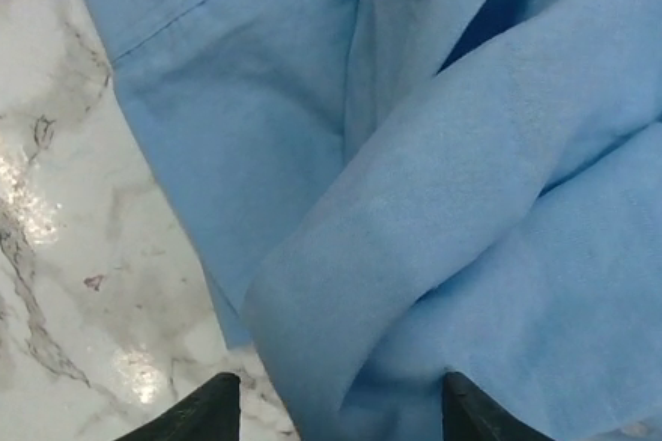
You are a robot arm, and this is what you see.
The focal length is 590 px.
Prompt: Please estimate the fingertips' distance from the blue cloth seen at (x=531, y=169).
[A] 283 mm [B] 142 mm [C] 564 mm [D] 71 mm
Response: D

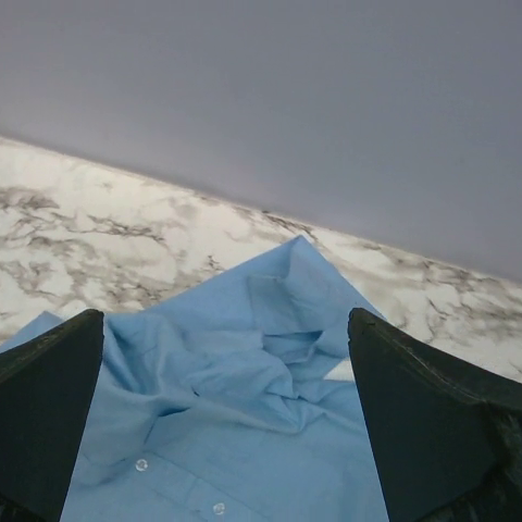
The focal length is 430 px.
Prompt: Please estimate the fingertips' distance from the shirt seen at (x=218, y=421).
[A] 641 mm [B] 307 mm [C] 147 mm
Response: B

